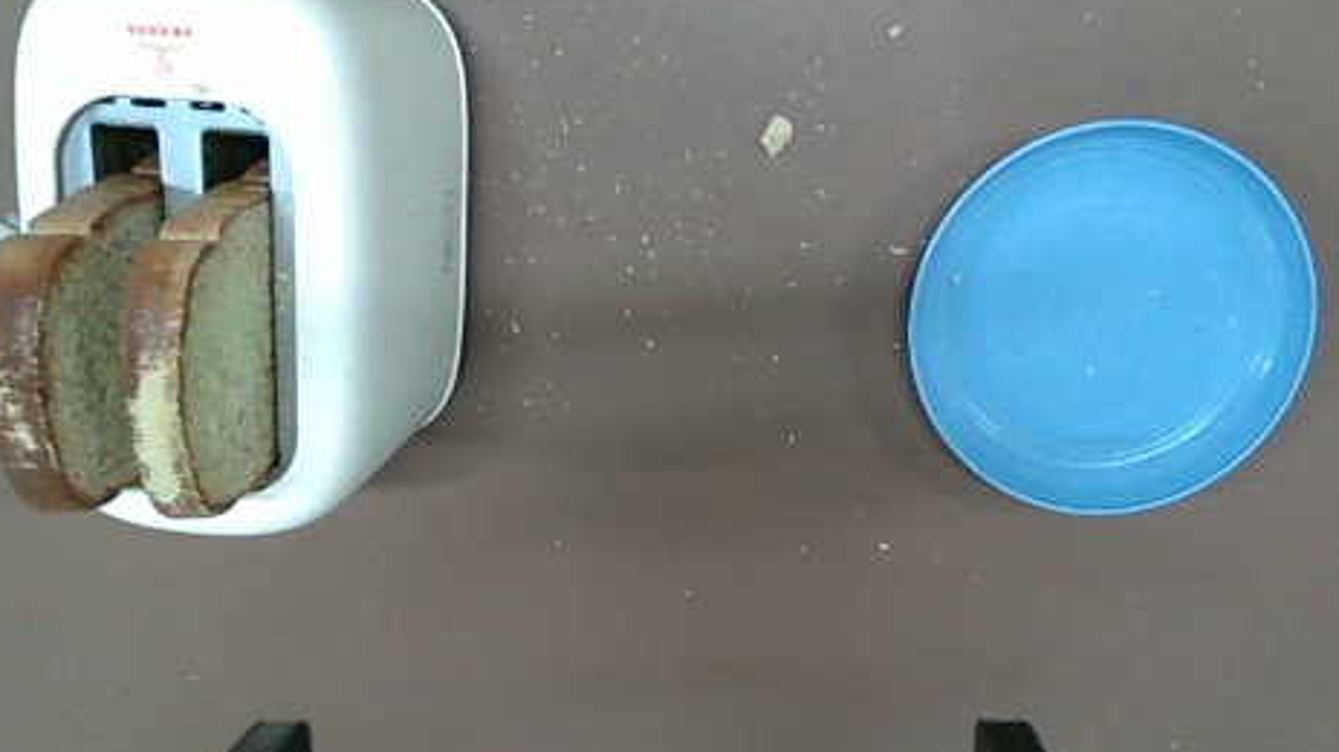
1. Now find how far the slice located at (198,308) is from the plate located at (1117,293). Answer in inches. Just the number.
16.6
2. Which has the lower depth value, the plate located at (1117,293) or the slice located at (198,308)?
slice
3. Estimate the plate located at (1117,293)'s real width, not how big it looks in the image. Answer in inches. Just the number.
7.7
